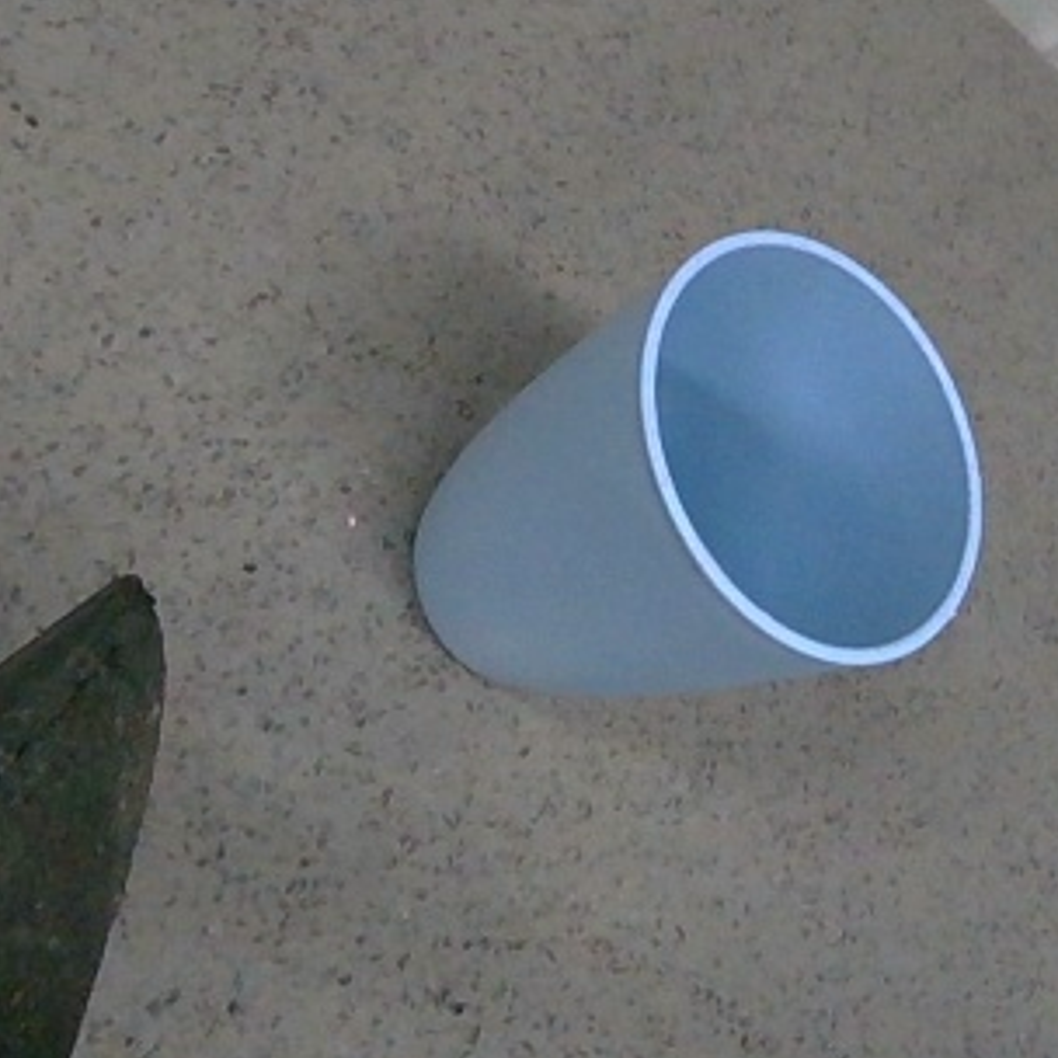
Input: Across, is the blue cup bigger than 4 inches?
Output: No
Input: What does the blue cup measure lengthwise? Answer in inches. Digits only.
Output: 4.3
